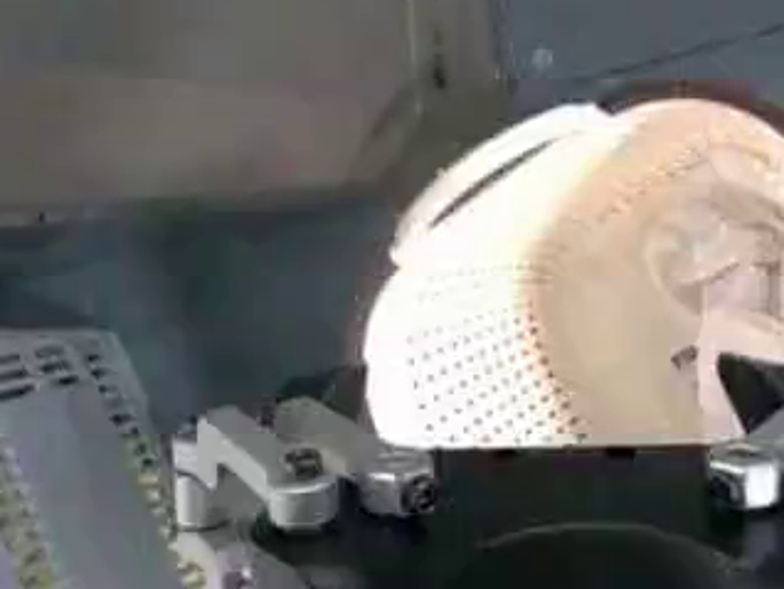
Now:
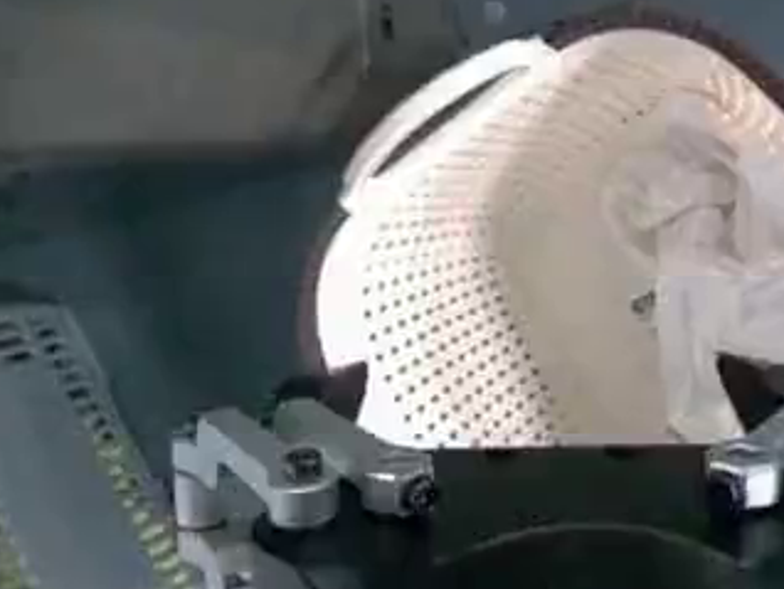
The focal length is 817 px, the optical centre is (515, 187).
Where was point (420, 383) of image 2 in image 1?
[461, 430]
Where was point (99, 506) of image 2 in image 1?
[136, 532]
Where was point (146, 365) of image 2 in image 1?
[187, 393]
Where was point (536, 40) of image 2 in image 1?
[589, 106]
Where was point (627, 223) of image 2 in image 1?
[670, 278]
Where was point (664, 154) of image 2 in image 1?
[709, 211]
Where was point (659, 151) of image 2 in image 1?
[704, 208]
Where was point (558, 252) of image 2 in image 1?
[600, 304]
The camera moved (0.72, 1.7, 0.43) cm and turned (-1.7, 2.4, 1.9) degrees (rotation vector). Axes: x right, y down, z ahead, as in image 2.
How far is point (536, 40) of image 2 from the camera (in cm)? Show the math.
Same point in image 1: (589, 106)
Lens distortion: small
Without the rotation = (589, 106) rotated by (1.7, -2.4, -1.9) degrees = (552, 80)
Parallax in y = 80 - 40 = 40 px
Pixels from centre = 80 - 187 = -107 px
Depth = (focal length * move down - pixels from centre * move ahead) / parallax = (817 * 1.7 - (-107) * 0.43) / 40 = (1388.9 - (-46.01)) / 40 = 1434.91 / 40 = 35.9 cm
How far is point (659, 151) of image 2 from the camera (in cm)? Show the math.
Same point in image 1: (704, 208)
Lens distortion: small
Without the rotation = (704, 208) rotated by (1.7, -2.4, -1.9) degrees = (668, 178)
Parallax in y = 178 - 151 = 27 px
Pixels from centre = 178 - 187 = -9 px
Depth = (focal length * move down - pixels from centre * move ahead) / parallax = (817 * 1.7 - (-9) * 0.43) / 27 = (1388.9 - (-3.87)) / 27 = 1392.77 / 27 = 51.6 cm
